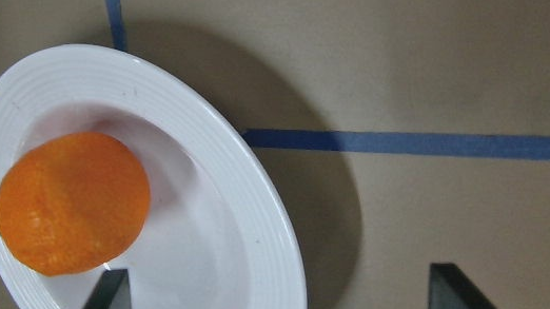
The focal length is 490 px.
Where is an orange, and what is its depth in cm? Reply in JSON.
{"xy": [73, 200], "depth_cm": 23.0}
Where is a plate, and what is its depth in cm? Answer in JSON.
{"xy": [213, 263], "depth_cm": 27.2}
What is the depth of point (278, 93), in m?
0.232
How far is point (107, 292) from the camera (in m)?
0.129
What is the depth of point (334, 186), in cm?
23.3
